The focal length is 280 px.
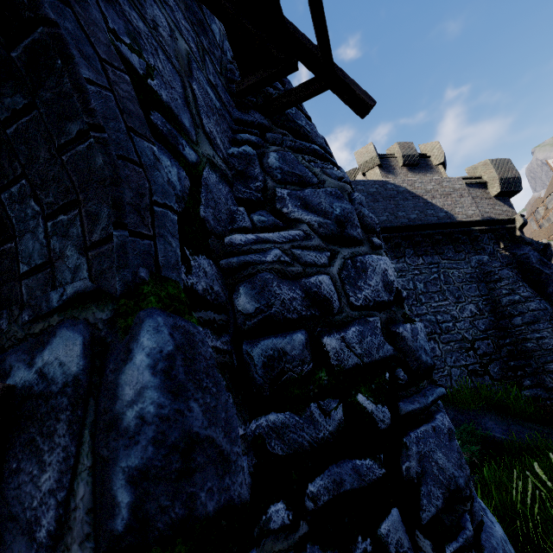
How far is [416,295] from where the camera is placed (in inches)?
441

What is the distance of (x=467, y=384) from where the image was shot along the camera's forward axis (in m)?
9.27

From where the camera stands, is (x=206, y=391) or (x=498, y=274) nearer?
(x=206, y=391)

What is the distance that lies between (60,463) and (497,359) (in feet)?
44.8

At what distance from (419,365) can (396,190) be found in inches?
490

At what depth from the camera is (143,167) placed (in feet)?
3.41

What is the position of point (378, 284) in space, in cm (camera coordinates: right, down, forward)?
(75, 6, 205)

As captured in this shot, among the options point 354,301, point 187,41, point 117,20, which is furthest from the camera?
point 187,41

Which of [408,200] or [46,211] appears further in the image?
[408,200]

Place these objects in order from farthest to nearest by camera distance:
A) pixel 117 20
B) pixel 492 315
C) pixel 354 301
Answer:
1. pixel 492 315
2. pixel 354 301
3. pixel 117 20

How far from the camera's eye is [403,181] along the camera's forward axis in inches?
508

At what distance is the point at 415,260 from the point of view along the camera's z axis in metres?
11.9

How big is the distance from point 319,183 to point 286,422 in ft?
6.22

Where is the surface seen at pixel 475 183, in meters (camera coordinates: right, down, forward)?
(9.75, -4.55, 13.54)

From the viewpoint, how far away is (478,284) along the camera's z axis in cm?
1184

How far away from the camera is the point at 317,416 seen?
4.85 ft

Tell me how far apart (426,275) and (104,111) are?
41.8 ft

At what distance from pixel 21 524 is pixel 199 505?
49 cm

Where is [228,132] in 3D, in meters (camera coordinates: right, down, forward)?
(-0.42, -1.27, 2.44)

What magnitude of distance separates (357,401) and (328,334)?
406 millimetres

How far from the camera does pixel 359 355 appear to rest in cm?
170

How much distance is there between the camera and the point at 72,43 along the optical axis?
88 centimetres

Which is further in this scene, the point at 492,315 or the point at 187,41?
the point at 492,315
